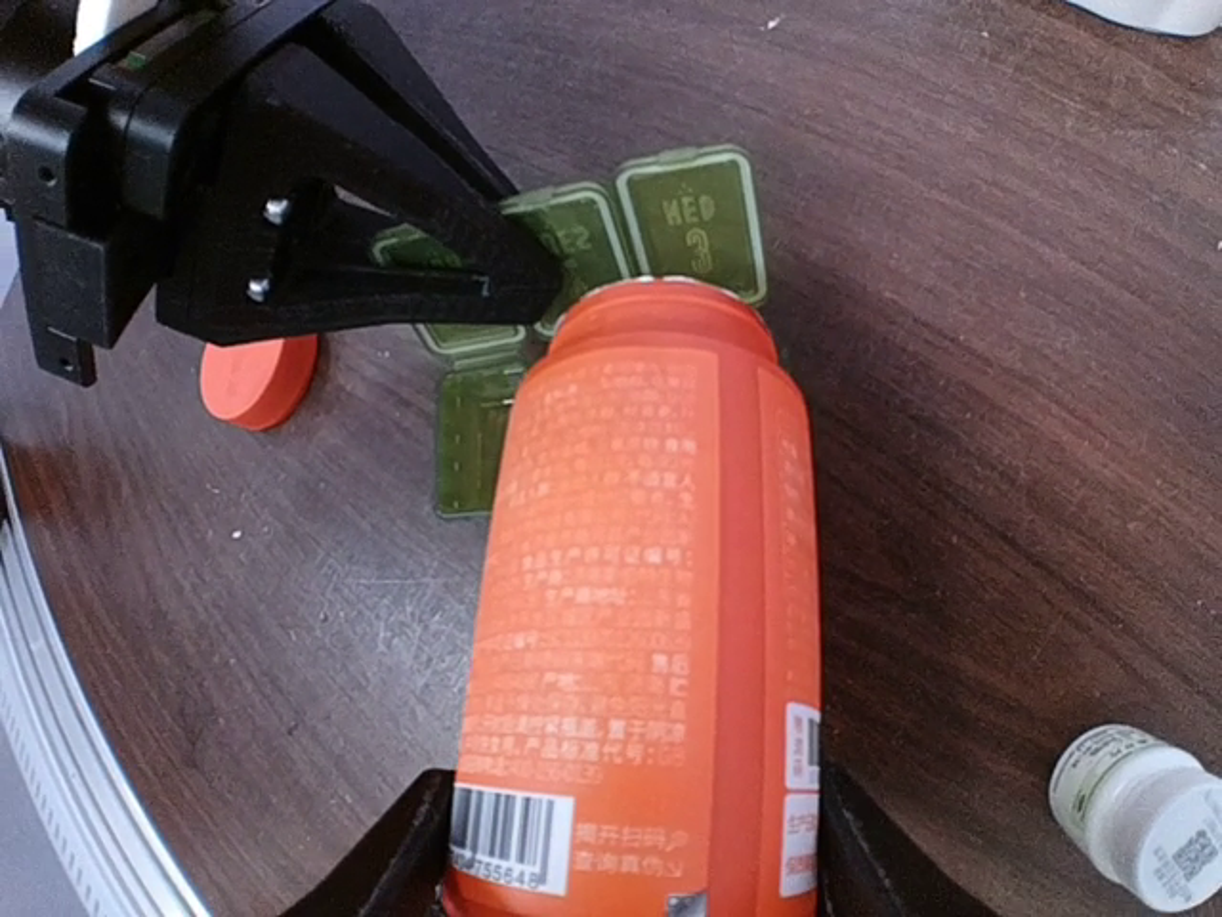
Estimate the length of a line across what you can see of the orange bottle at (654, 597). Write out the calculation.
True size ≈ 4.8 cm
Opposite edges: (480, 597), (820, 597)
Size in the image = 820 − 480 = 340 px
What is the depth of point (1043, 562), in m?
0.13
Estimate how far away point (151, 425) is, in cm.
25.3
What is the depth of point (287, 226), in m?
0.11
